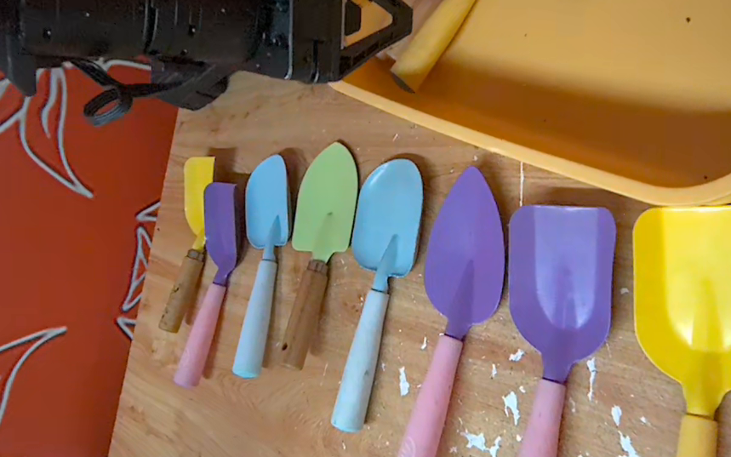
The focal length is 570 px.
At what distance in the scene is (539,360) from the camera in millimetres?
356

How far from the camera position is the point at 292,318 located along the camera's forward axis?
1.643 ft

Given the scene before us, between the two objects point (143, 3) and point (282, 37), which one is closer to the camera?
point (143, 3)

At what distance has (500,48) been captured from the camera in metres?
0.418

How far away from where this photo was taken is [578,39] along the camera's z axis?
0.371 m

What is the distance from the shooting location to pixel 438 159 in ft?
1.473

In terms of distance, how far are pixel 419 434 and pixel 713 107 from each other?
0.853ft

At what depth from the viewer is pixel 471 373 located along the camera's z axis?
39.3 cm

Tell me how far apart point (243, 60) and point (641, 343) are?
259 millimetres

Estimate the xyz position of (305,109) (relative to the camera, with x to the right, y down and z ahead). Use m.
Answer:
(-0.057, -0.112, 0.592)

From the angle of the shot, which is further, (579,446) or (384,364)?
(384,364)

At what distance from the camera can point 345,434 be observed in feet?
1.552

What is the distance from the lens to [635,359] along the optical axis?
0.311m

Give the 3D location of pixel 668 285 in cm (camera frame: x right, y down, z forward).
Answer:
(16.7, 2.9, 29.6)

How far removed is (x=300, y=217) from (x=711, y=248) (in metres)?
0.365

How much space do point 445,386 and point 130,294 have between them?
22.89 inches

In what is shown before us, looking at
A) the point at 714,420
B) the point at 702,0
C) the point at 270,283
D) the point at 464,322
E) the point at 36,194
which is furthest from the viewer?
the point at 36,194

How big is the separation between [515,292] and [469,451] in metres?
0.108

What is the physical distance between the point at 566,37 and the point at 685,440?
0.248 m

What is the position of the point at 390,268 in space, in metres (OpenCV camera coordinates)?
(0.022, 0.030, 0.458)

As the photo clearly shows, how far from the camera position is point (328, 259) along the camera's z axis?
20.49 inches

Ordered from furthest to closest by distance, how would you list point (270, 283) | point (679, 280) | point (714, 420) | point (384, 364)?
point (270, 283)
point (384, 364)
point (679, 280)
point (714, 420)
